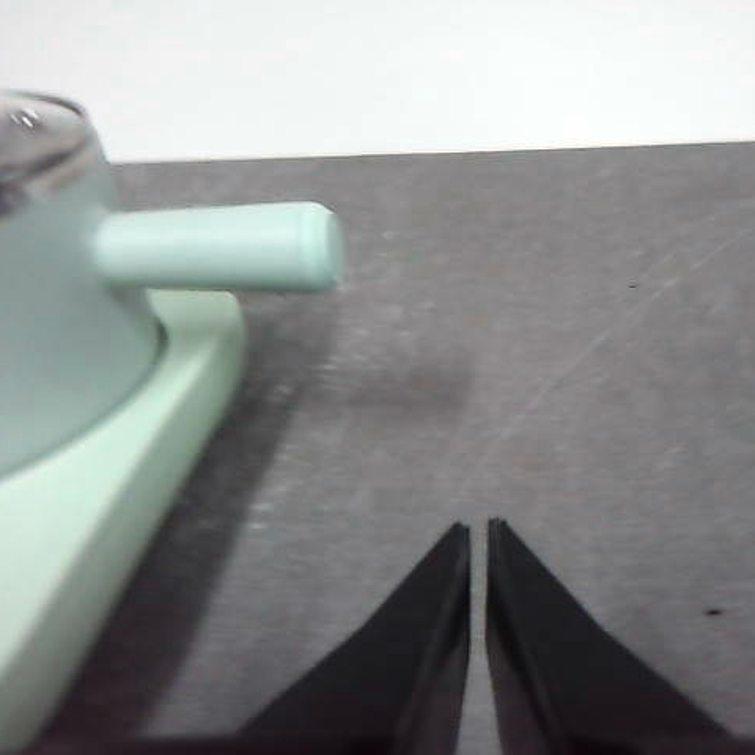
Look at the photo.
The side offset from the fingertips to the steamer at (x=30, y=301) works out to 6 inches left.
